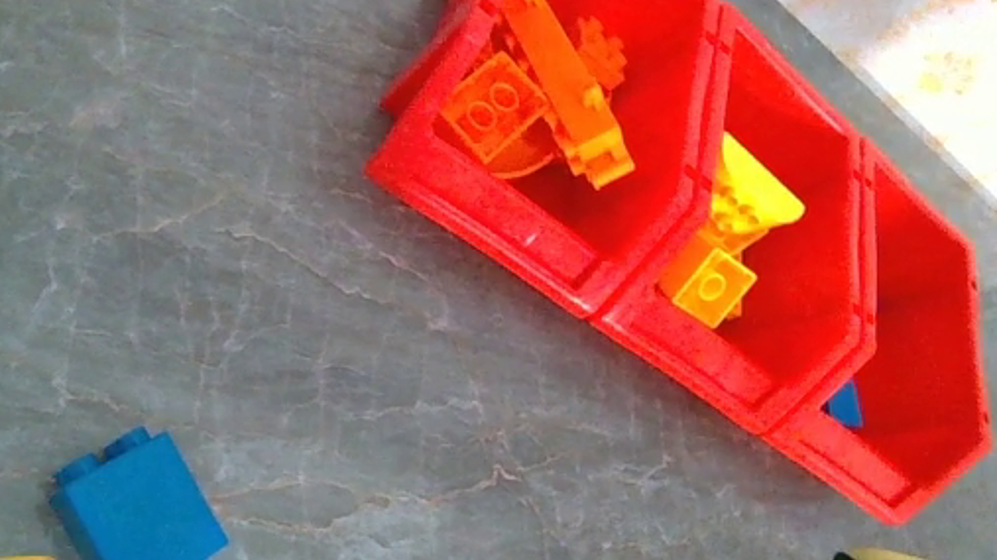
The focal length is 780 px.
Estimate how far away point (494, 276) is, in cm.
35.7
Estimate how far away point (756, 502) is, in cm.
41.4
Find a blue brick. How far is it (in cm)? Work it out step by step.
Pixel: (136, 515)
Edges: (79, 549), (195, 483)
Size in pixels = sqrt((195 - 79)**2 + (549 - 483)**2) = 133 px
Actual size ~ 3.6 cm
Distance from the camera = focal length * actual size / size in pixels = 780 * 3.6 / 133 = 21.1 cm
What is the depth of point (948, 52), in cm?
64.7
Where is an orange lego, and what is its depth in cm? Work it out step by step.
Pixel: (586, 132)
Edges: (543, 89), (588, 70)
Size in pixels = sqrt((588 - 543)**2 + (89 - 70)**2) = 49 px
Actual size ~ 2.0 cm
Distance from the camera = focal length * actual size / size in pixels = 780 * 2.0 / 49 = 31.8 cm
